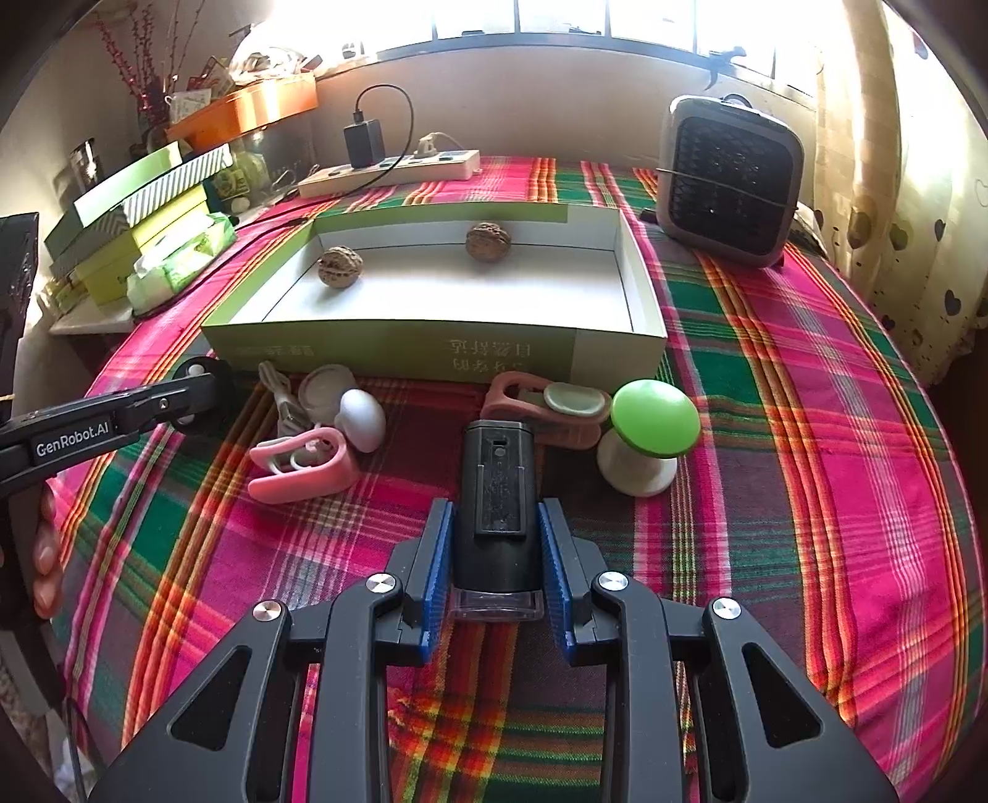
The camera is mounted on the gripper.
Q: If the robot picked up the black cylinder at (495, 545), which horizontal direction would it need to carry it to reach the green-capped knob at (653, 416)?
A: right
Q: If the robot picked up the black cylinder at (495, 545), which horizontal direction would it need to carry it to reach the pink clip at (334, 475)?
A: left
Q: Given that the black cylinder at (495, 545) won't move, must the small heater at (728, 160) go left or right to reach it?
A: left
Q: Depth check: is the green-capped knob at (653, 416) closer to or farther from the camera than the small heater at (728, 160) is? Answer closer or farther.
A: closer
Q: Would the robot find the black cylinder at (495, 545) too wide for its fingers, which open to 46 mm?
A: no
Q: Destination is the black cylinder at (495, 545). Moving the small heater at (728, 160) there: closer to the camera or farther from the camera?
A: closer
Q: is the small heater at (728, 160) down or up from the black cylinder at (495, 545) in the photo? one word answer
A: up
